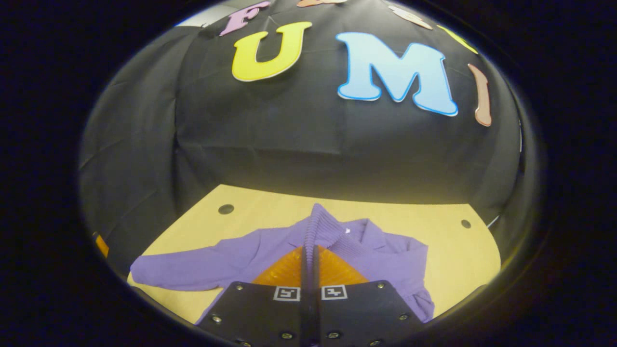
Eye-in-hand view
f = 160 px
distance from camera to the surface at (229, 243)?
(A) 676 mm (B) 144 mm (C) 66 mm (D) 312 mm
D
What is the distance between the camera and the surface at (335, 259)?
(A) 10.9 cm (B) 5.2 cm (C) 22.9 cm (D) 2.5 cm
A
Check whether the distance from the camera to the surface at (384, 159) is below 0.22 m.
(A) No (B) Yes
A
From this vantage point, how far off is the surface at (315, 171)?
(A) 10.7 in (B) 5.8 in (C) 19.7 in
C
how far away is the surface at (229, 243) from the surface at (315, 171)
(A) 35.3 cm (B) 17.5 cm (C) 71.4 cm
A
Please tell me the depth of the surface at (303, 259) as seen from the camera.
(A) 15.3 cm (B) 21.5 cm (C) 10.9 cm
C
